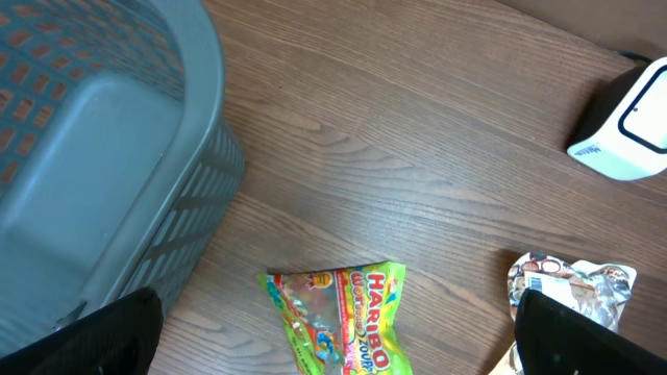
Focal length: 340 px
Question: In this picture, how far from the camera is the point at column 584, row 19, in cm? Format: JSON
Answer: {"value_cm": 43.2}

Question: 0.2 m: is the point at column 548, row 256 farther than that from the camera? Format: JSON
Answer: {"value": true}

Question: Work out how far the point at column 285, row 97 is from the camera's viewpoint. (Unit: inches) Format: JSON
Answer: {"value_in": 17.5}

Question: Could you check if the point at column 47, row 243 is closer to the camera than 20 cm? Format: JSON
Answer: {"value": false}

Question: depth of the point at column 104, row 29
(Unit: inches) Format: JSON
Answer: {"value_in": 11.6}

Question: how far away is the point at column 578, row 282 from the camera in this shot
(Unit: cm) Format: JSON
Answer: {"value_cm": 43.4}

